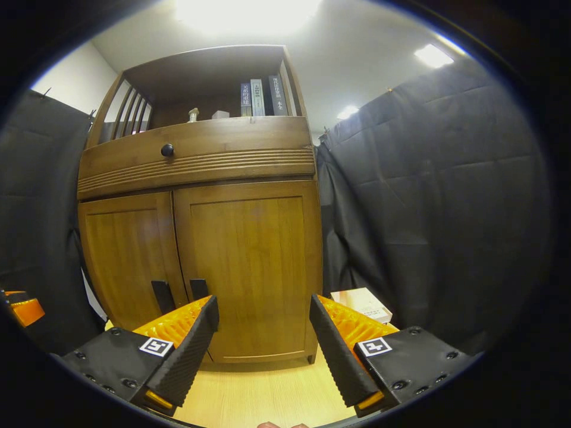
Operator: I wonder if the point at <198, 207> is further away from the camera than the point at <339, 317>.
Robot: yes
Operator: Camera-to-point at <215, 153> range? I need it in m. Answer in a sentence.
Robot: Judging by eye, the point at <215, 153> is 0.315 m from the camera.
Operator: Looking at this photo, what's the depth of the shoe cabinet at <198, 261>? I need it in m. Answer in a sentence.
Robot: The camera is separated from the shoe cabinet at <198, 261> by 0.311 m.
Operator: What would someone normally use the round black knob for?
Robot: It is used to pull a drawer open.
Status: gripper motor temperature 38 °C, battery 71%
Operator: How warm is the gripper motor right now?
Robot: 38 °C
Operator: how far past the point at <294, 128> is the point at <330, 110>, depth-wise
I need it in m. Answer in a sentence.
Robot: The point at <330, 110> is more remote from the camera than the point at <294, 128> by 1.411 m.
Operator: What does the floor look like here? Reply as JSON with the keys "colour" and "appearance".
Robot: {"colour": "light yellowish", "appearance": "wood-like"}
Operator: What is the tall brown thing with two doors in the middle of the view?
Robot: A wooden cabinet
